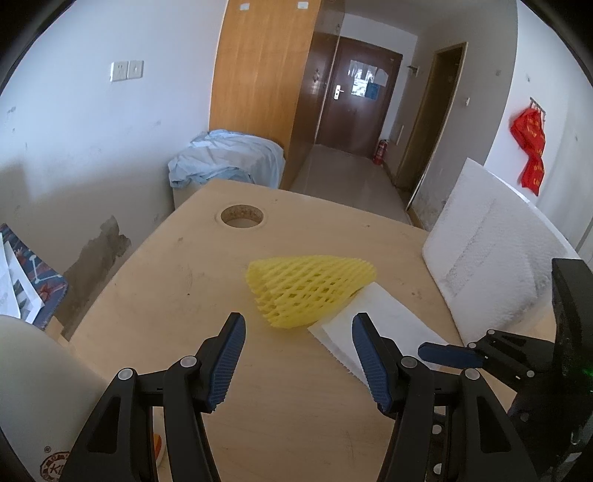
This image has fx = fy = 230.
Q1. What should the robot do to move the white cloth at x=491, y=246 to where the yellow sponge at x=297, y=290 is? Give the distances along the camera's left/right, up/down and forward/back. Use inches. Round it.
A1. Left 8 inches; down 1 inch; back 0 inches

Q2. Does the yellow sponge at x=297, y=290 stay within the width that fits between gripper fingers opened to 4.5 inches? Yes or no?
A2. Yes

